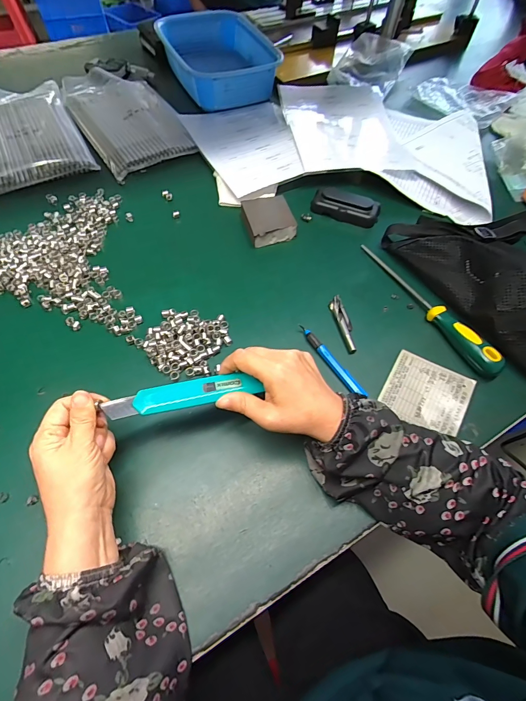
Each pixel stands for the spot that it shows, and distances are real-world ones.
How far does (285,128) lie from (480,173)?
368 mm

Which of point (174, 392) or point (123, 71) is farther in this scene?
point (123, 71)

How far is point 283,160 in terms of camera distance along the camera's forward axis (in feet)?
1.923

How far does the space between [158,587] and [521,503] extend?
313 mm

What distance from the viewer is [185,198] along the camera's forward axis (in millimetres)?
564

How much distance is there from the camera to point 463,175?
0.619 metres

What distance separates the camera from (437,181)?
61.5cm

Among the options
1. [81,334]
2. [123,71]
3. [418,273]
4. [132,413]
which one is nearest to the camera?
[132,413]

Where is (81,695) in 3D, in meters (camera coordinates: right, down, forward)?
(-0.116, 0.221, 0.216)

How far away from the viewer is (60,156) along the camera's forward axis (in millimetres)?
590

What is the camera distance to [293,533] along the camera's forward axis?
12.58 inches

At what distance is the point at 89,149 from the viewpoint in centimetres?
60.7

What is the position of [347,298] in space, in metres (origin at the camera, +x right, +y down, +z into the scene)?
(0.117, -0.072, 0.468)

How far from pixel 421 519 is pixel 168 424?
0.266 metres

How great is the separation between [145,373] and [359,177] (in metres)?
0.496

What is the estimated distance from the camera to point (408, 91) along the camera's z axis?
787mm

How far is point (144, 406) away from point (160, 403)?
13 millimetres

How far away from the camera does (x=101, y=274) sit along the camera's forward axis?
0.467m

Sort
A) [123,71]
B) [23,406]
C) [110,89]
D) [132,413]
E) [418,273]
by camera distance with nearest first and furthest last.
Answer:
1. [132,413]
2. [23,406]
3. [418,273]
4. [110,89]
5. [123,71]

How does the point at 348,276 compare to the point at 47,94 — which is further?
the point at 47,94

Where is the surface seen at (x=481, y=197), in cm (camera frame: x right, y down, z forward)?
(36.8, -25.8, 56.9)

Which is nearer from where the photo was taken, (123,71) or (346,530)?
(346,530)

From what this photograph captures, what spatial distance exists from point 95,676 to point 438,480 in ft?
0.950
